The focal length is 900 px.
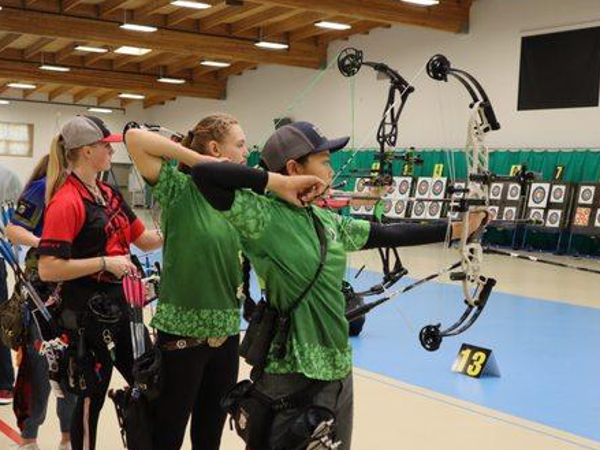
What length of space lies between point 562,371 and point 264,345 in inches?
153

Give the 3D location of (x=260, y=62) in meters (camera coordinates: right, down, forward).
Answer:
(-0.83, -3.38, 18.72)

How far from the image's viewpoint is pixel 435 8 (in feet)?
50.4

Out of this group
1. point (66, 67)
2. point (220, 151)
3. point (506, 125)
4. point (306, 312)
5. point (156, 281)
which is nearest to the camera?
point (306, 312)

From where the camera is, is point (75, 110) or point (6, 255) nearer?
point (6, 255)

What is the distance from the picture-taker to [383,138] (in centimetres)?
605

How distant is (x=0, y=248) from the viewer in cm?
372

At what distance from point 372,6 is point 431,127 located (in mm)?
3168

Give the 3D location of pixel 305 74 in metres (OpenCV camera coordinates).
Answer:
(0.12, -3.39, 20.27)

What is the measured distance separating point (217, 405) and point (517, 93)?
13.4m

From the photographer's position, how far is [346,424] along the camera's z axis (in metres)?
2.06

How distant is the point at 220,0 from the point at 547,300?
9.11m

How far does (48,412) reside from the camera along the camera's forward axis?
13.7ft

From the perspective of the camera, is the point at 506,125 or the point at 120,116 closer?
the point at 506,125

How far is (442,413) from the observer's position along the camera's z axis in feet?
14.3

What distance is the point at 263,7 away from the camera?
641 inches

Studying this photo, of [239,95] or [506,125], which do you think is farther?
[239,95]

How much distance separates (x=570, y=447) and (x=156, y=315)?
7.09ft

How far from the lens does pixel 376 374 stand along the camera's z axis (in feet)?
17.2

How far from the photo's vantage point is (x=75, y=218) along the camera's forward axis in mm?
2759

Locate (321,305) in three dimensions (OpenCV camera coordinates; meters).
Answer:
(0.05, 0.18, 2.02)

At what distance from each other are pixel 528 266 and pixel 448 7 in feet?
17.1

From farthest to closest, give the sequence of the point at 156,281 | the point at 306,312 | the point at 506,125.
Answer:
the point at 506,125 > the point at 156,281 > the point at 306,312
